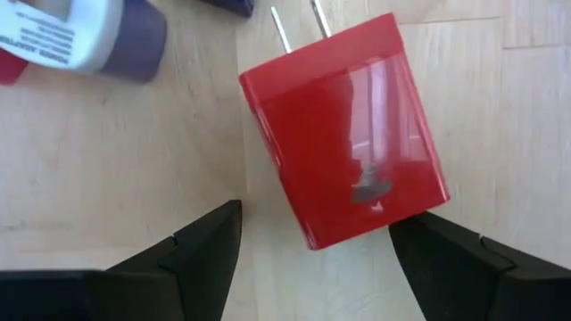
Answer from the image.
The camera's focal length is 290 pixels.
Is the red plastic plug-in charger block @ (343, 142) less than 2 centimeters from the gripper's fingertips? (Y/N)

N

